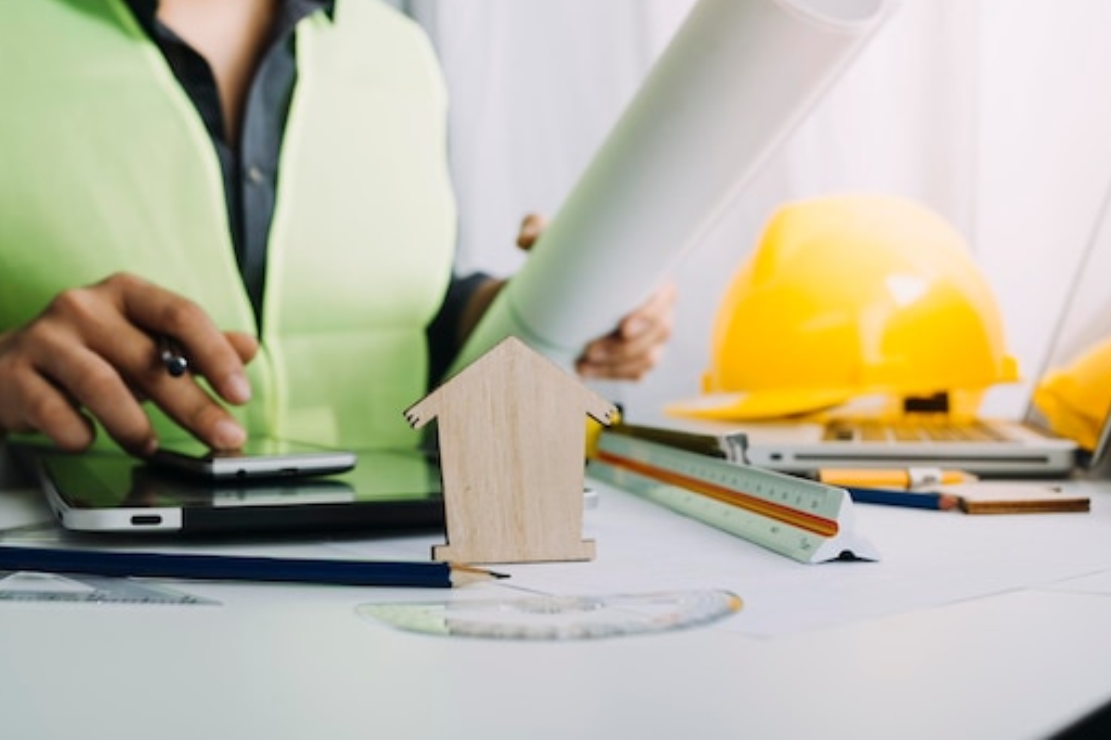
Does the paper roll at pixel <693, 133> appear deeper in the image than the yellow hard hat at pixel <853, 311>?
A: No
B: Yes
A
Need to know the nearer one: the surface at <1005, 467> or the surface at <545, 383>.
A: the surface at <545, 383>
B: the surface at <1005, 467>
A
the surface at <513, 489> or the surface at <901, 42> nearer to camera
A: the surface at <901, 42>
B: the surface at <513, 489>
B
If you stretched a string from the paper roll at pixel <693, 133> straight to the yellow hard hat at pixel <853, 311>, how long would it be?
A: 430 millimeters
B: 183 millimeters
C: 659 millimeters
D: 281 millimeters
A
